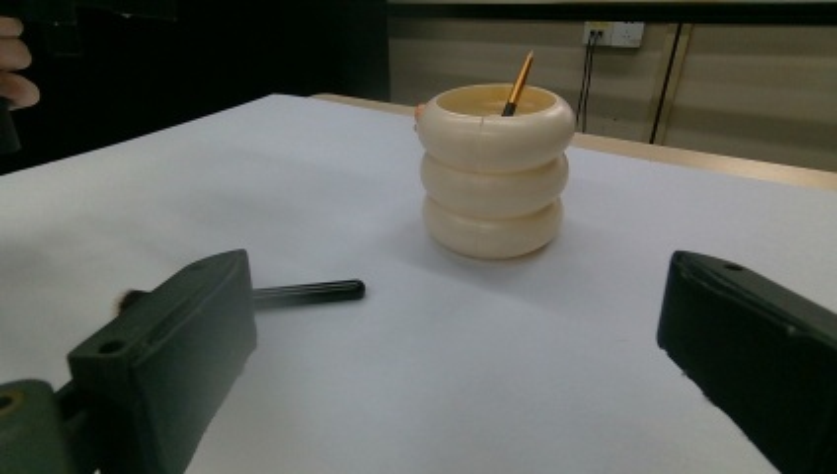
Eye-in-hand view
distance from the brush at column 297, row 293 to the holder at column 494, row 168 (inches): 5.6
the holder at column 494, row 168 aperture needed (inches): 3.8
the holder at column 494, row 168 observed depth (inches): 10.0
